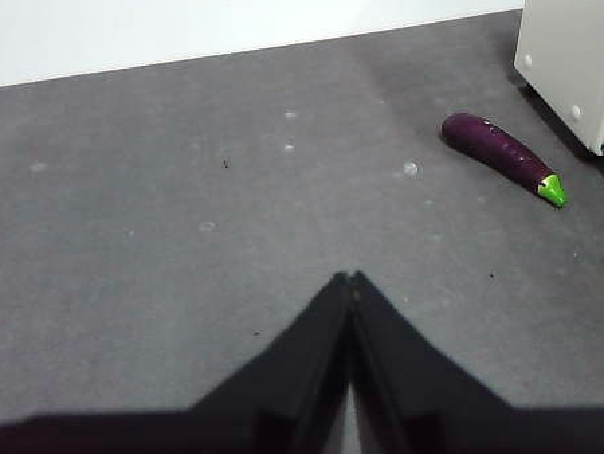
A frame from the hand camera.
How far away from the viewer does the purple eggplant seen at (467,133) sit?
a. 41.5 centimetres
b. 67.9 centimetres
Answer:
b. 67.9 centimetres
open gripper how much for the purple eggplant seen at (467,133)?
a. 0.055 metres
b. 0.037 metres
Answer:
b. 0.037 metres
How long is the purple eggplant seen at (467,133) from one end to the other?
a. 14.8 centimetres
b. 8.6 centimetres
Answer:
a. 14.8 centimetres
